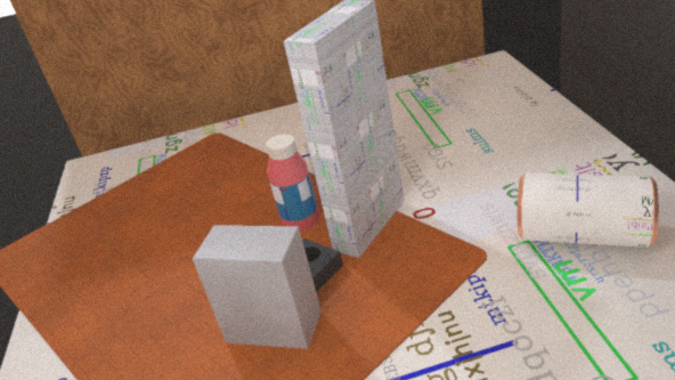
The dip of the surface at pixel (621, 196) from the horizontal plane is 30 degrees.
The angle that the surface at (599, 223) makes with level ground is 74 degrees.
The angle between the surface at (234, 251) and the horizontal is 0 degrees.
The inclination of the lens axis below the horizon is 34 degrees.
